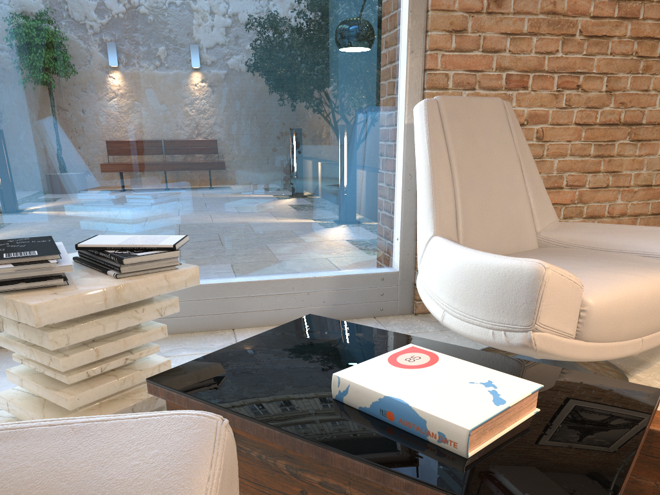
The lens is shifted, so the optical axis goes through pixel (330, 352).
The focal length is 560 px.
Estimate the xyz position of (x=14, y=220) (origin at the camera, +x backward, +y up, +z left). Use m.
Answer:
(-2.33, 0.55, 1.31)

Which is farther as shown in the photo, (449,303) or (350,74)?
(350,74)

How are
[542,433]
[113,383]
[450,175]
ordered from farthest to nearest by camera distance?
[450,175] → [113,383] → [542,433]

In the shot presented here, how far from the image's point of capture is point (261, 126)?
2435 millimetres

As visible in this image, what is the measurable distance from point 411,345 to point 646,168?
7.54 ft

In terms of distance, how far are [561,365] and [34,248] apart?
1733 millimetres

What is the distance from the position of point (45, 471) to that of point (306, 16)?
2292 millimetres

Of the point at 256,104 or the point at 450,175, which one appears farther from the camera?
the point at 256,104

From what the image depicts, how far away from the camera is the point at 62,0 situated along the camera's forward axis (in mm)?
2115

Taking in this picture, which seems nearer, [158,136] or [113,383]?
[113,383]

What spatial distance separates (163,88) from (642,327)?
6.59 ft

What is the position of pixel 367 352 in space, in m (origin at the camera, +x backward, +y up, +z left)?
(-1.41, 0.00, -0.09)

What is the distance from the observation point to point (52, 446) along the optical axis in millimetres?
660

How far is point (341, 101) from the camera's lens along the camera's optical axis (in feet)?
8.13

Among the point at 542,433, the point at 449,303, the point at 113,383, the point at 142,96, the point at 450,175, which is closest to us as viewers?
the point at 542,433

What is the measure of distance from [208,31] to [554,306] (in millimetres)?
1767

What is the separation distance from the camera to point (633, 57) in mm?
2624

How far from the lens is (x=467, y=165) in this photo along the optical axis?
2152 millimetres

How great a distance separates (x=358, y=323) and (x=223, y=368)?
1.47 meters

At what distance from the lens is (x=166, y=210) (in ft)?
8.08

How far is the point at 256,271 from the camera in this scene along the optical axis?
2651 millimetres

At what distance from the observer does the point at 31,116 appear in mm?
2221

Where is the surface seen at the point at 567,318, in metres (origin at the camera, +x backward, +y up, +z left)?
(-1.56, 0.09, -0.66)
